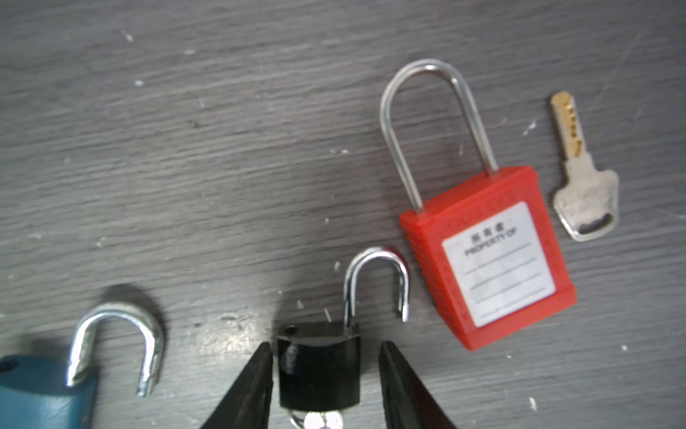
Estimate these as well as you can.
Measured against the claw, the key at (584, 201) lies right.
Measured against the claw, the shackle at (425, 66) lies right.
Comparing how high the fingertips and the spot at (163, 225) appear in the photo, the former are lower.
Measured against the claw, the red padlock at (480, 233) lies right.
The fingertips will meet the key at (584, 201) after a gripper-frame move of 3.9 inches right, 2.0 inches up and 0.8 inches forward.
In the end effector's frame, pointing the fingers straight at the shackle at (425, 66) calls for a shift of 1.4 inches right and 3.7 inches up.
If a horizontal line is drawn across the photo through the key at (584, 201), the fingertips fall below it.
